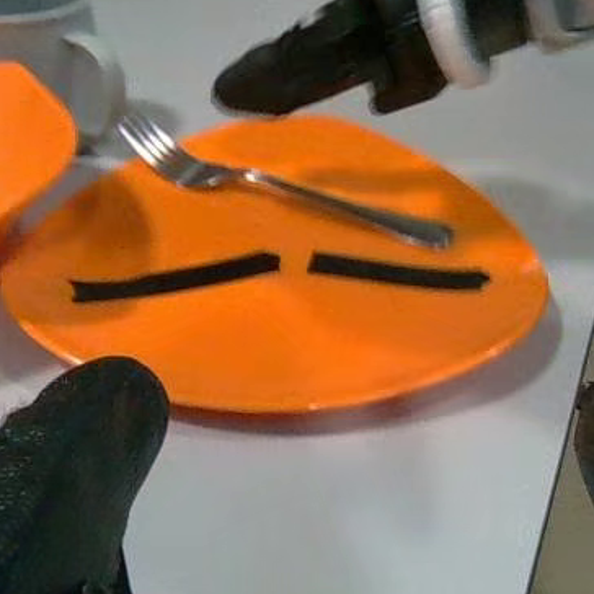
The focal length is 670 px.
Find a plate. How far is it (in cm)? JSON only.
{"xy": [261, 304], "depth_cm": 27.6}
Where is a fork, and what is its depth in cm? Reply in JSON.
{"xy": [185, 170], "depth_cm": 34.5}
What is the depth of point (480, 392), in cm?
24.5
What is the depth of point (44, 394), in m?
0.08
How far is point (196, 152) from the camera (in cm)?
35.9
